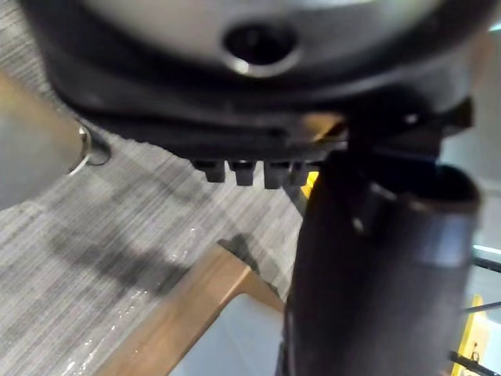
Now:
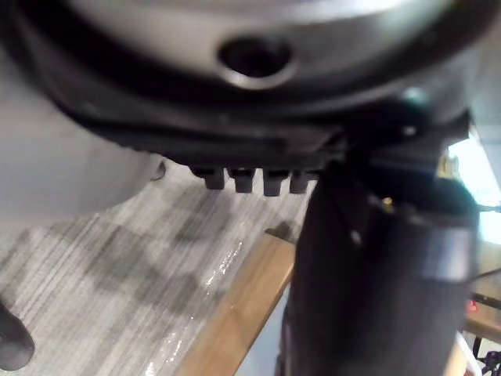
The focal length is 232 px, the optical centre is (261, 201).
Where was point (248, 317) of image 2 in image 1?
[175, 337]
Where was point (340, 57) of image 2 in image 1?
moved
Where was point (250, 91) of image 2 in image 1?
moved
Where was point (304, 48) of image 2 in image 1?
moved
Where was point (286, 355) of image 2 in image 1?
on the gripper
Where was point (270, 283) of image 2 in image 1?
[208, 301]
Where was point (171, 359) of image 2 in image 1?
[83, 371]
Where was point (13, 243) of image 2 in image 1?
out of view
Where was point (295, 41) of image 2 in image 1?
moved
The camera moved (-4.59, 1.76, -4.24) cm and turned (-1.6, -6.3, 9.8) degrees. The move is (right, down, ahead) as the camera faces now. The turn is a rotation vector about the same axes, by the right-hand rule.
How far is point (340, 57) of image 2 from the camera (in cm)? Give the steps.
Match in image 1: it moved, so can't triangulate
Depth ~ 4.3 cm
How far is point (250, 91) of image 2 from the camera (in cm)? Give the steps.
Match in image 1: it moved, so can't triangulate
Depth ~ 4.8 cm
